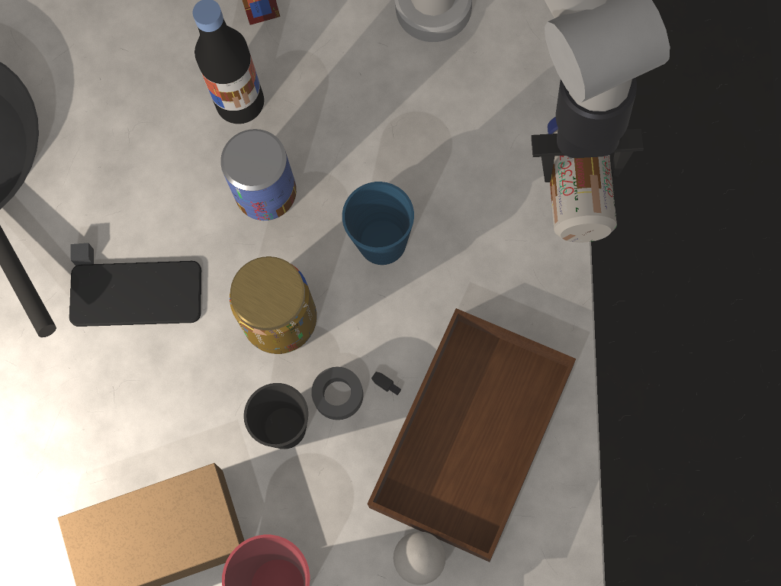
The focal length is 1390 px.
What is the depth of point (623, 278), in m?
2.322
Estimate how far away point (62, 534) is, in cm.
149.7
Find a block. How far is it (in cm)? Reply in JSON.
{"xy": [81, 254], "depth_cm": 161.8}
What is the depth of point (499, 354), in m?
1.583
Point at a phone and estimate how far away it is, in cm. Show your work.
Position in the image: (135, 294)
Opposite edges: (70, 295), (200, 291)
Size in the image = sqrt((200 - 70)**2 + (295 - 291)**2) = 130 px
Real size ~ 15.3 cm
Depth = focal length * real size / size in the image = 1390 * 15.3 / 130 = 163.6 cm
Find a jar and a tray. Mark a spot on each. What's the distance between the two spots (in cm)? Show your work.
Jar: at (582, 196), depth ~ 135.5 cm
Tray: at (471, 434), depth ~ 155.9 cm
Offset across the image ~ 27.1 cm
Depth offset = 155.9 - 135.5 = 20.4 cm
Total distance = sqrt(offset across the image**2 + depth offset**2) = sqrt(27.1**2 + 20.4**2) = 33.9 cm
